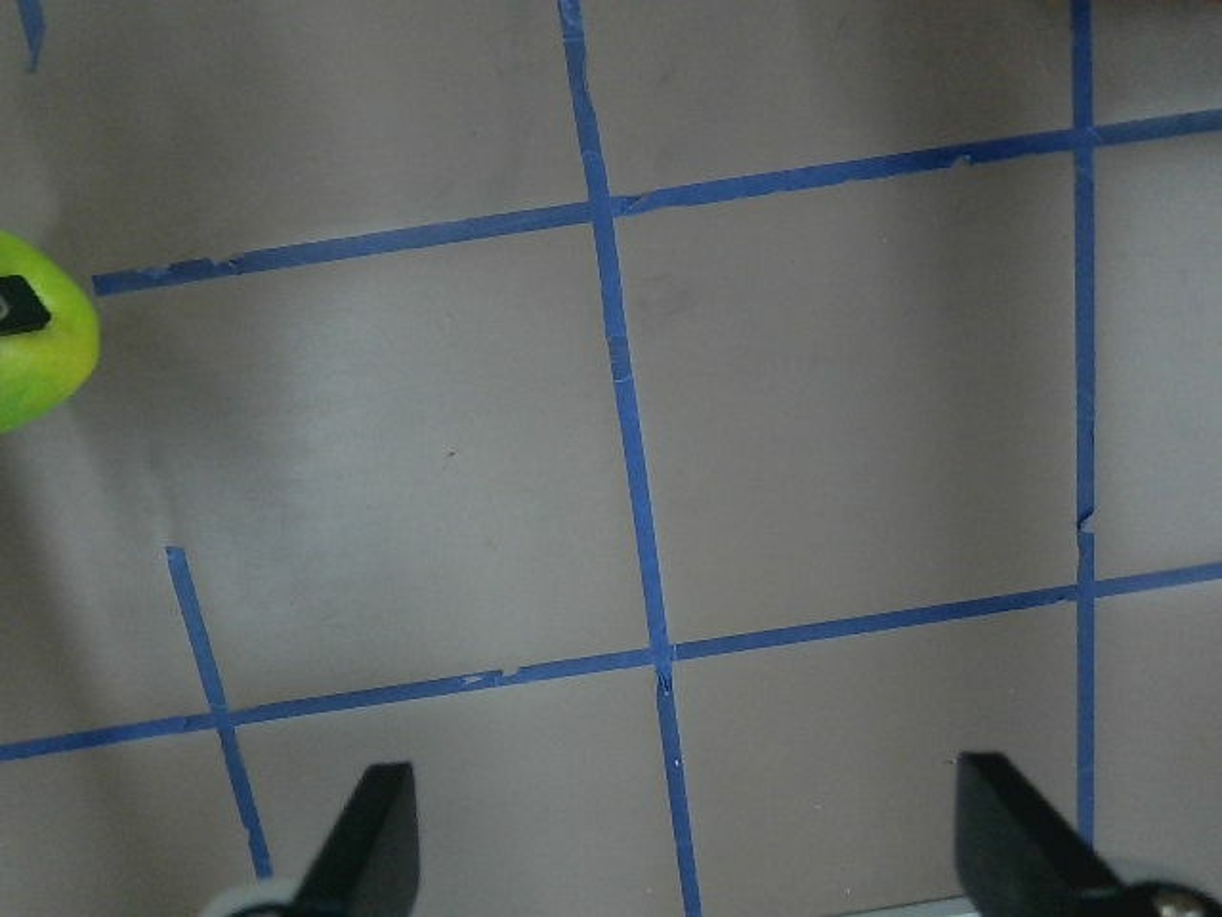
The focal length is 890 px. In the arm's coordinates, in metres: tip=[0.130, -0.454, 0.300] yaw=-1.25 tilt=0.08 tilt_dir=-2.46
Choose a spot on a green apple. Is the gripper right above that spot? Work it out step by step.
Green apple: at (48, 362)
Going straight down, the gripper lands at: (621, 460)
Gap right in the image ≈ -0.239 m
Gap up in the image ≈ 0.065 m
Image right, in the arm's axes = (cos(yaw), sin(yaw)) = (cos(-1.25), sin(-1.25)) = (0.315, -0.949)
Image up, in the arm's axes = (-sin(yaw), cos(yaw)) = (0.949, 0.315)
Move = gap right · image right + gap up · image up = -0.239 · (0.315, -0.949) + 0.065 · (0.949, 0.315) = (-0.014, 0.247) m
Target = tip + move = (0.130, -0.454) + (-0.014, 0.247) = (0.116, -0.207) m
Length of the move = √((-0.014)² + 0.247²) = 0.247 m
Lined up (within 0.02 m)? 0.247 ≥ 0.02, so no
